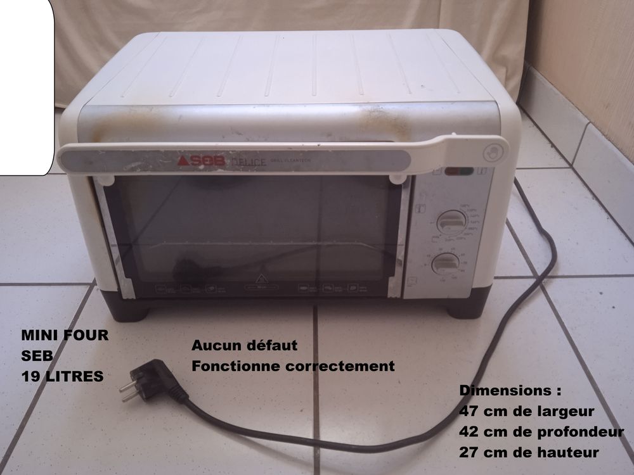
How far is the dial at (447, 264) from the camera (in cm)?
58.8
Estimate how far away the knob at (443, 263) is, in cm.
58.8
